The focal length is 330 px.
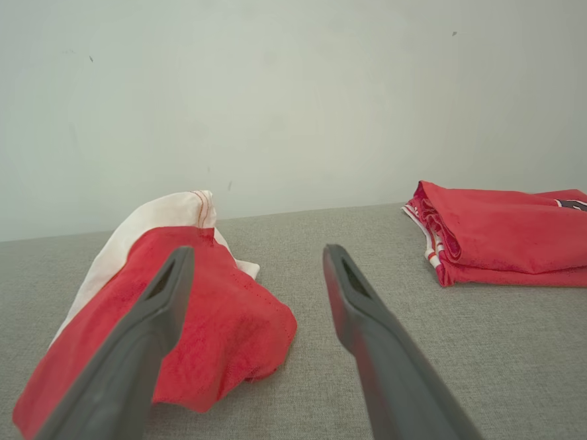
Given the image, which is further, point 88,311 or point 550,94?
point 550,94

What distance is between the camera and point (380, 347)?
7.4cm

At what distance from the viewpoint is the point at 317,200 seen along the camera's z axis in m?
0.620

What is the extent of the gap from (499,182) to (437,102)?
0.618ft

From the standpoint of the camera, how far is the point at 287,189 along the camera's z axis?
24.05 inches

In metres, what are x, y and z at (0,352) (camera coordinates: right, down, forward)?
(-0.256, 0.115, 0.249)

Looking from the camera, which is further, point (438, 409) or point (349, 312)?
point (349, 312)

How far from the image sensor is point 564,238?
0.936ft

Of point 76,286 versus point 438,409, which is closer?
point 438,409

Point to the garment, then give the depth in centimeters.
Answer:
[196, 315], 17.9 centimeters

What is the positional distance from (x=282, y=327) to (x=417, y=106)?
0.470 m

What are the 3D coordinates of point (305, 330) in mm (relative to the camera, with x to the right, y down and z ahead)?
(9, 86, 248)

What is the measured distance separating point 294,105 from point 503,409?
1.609 feet

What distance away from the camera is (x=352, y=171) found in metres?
0.597

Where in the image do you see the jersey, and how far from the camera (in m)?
(527, 238), 0.294 m

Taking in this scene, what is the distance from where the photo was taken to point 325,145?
1.899 ft

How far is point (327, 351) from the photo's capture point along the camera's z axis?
0.230 m

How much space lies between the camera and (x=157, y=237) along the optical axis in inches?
7.60

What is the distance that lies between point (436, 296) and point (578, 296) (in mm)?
109
